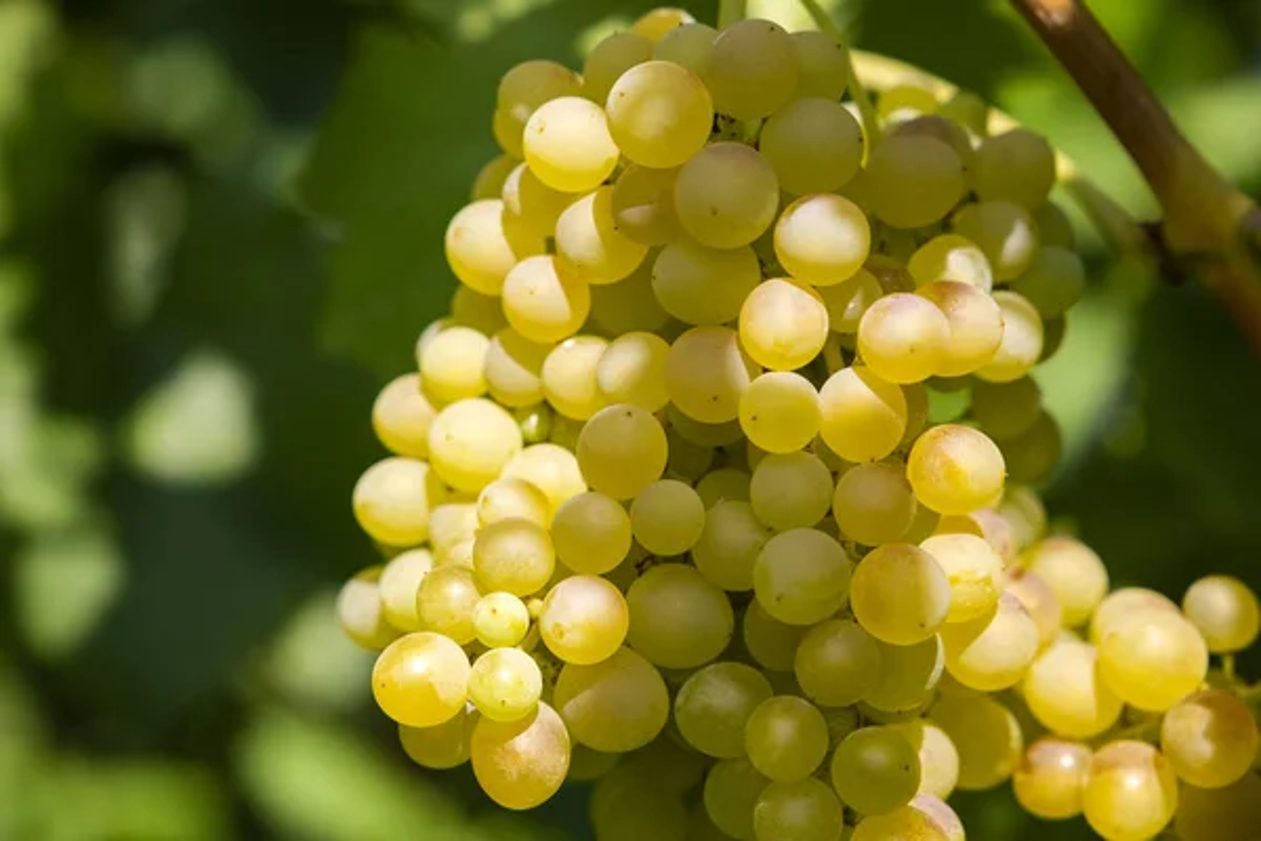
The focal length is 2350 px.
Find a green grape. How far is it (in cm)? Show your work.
Position in the image: (612, 703)
Endpoints: (555, 699), (669, 705)
Apparent size = sqrt((669 - 555)**2 + (705 - 699)**2) = 114 px
Physical size ~ 1.6 cm
Distance = focal length * physical size / apparent size = 2350 * 1.6 / 114 = 33.0 cm
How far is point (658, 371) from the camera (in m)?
0.34
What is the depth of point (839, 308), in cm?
34.2
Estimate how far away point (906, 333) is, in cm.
33.0
